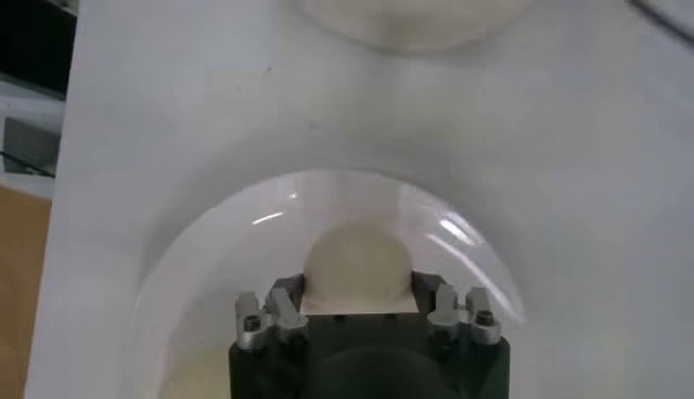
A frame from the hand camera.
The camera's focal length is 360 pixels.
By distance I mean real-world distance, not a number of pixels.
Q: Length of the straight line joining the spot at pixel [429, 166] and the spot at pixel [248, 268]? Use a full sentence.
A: The real-world distance between the spot at pixel [429, 166] and the spot at pixel [248, 268] is approximately 191 mm.
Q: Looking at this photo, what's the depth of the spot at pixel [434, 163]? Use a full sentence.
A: The depth of the spot at pixel [434, 163] is 343 mm.
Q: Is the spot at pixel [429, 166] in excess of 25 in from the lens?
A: Nope.
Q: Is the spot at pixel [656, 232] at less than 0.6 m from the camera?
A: Yep.
